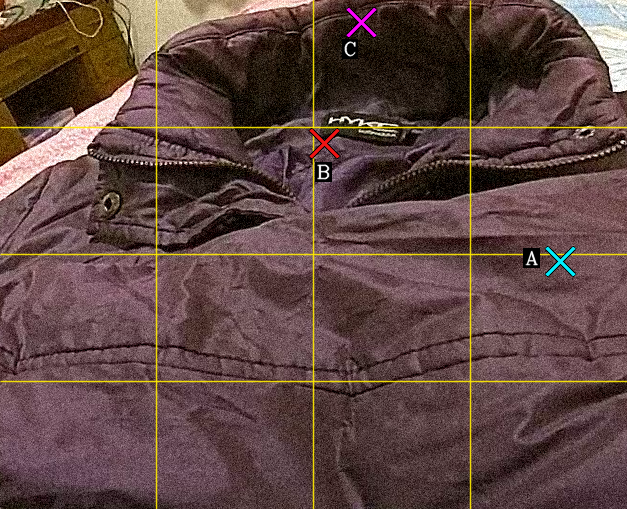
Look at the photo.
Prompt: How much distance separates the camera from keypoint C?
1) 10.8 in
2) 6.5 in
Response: 1

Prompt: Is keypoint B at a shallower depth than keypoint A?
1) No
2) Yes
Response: 1

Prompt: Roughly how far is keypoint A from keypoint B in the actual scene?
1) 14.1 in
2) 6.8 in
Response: 2

